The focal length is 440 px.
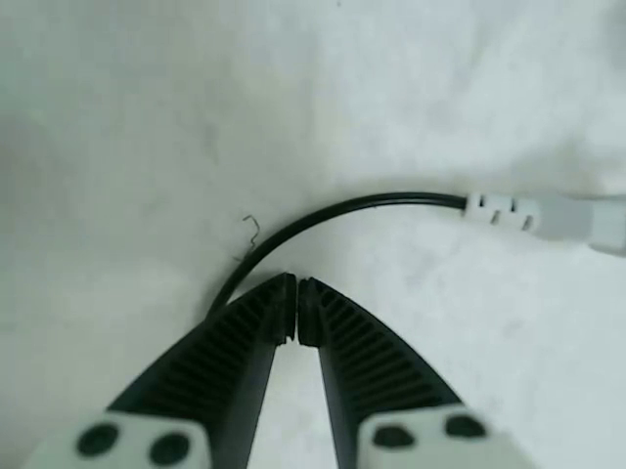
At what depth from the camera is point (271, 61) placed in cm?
12.6

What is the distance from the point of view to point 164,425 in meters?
0.077

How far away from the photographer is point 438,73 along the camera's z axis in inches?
5.23

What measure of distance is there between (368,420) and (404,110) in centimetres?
9.2

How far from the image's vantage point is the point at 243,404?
0.307 ft

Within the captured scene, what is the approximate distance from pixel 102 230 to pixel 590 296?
16.9cm

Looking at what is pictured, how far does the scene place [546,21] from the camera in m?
0.130

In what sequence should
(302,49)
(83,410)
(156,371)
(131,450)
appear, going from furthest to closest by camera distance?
(83,410) > (302,49) > (156,371) > (131,450)

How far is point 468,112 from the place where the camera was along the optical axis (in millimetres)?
137

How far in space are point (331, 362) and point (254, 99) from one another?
78 mm

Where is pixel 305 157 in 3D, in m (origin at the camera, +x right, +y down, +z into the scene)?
(-0.005, -0.024, 0.138)

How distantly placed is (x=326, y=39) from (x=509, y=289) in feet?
0.342

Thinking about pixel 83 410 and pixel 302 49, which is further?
pixel 83 410

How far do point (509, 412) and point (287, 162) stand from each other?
0.426ft

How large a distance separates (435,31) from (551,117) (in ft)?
0.150

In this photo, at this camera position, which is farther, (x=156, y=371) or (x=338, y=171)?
(x=338, y=171)

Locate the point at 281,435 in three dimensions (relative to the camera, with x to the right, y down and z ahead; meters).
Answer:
(-0.015, 0.073, 0.162)

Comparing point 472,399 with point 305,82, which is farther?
point 472,399

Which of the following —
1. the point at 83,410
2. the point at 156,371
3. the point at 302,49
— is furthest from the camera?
the point at 83,410

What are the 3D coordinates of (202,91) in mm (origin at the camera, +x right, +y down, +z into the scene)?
(-34, -41, 128)

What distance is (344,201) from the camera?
14.2cm

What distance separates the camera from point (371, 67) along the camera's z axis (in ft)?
0.425

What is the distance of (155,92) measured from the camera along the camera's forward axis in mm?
127
